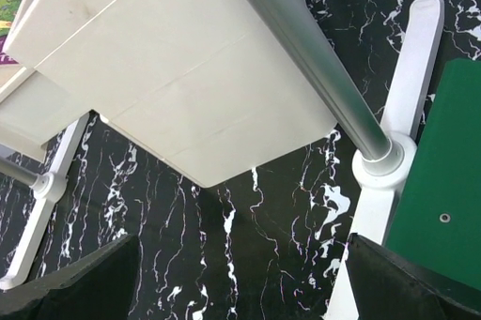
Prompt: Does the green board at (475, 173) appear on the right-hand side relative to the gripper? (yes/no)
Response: yes

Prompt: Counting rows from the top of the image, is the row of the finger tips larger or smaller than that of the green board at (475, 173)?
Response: larger

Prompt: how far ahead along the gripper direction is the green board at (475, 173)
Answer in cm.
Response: 7.5 centimetres

